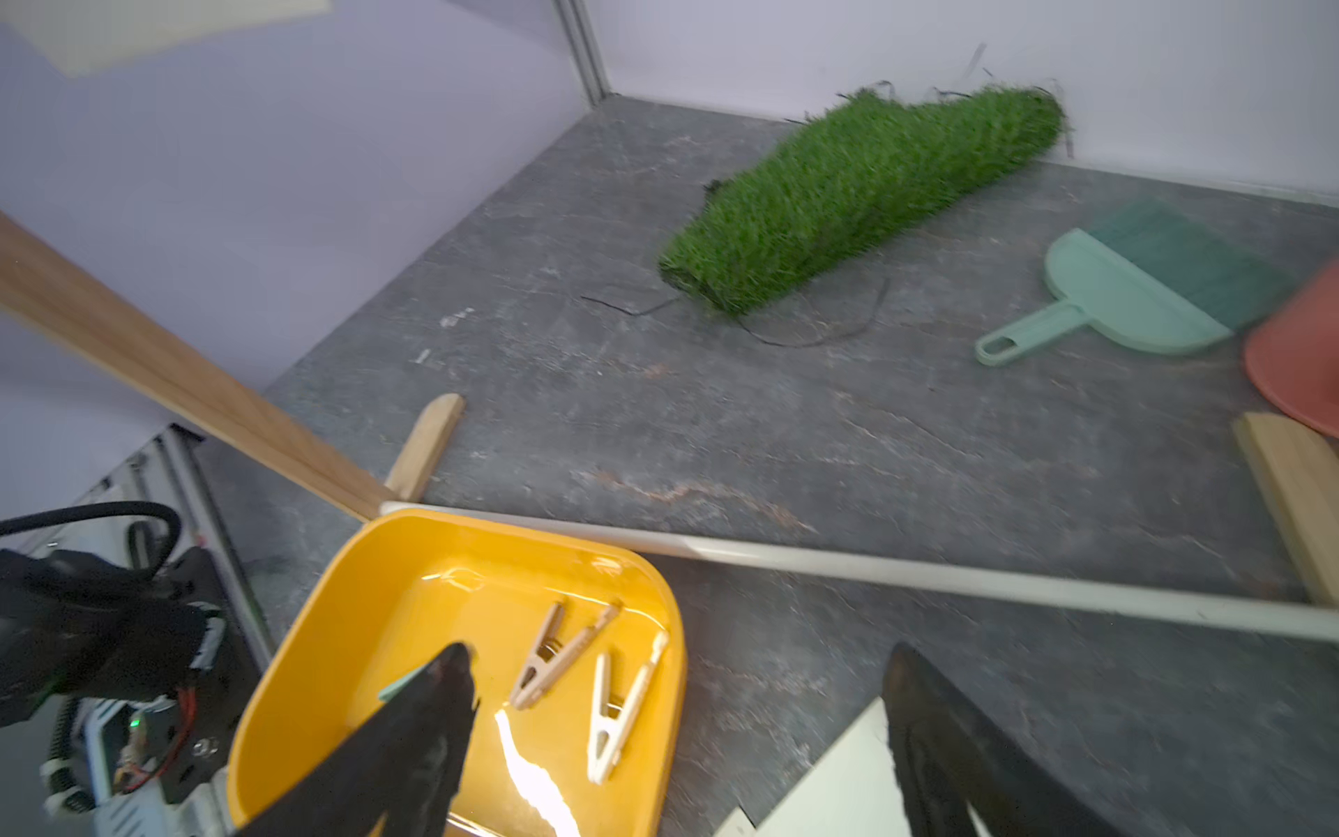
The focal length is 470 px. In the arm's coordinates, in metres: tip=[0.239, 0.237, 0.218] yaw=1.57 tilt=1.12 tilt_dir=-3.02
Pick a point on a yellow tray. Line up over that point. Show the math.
Yellow tray: at (508, 536)
Where the gripper would land: (767, 743)
Offset right in the picture ≈ -0.143 m
Offset up in the picture ≈ 0.097 m
Picture right, in the arm's axes = (cos(yaw), sin(yaw)) = (cos(1.57), sin(1.57)) = (0.001, 1.000)
Picture up, in the arm's axes = (-sin(yaw), cos(yaw)) = (-1.000, 0.001)
Move = offset right · picture right + offset up · picture up = -0.143 · (0.001, 1.000) + 0.097 · (-1.000, 0.001) = (-0.097, -0.143) m
Goal = tip + move = (0.239, 0.237) + (-0.097, -0.143) = (0.142, 0.094) m
Length of the move = √((-0.097)² + (-0.143)²) = 0.173 m
Lined up already (within 0.02 m)? 0.173 ≥ 0.02, so no
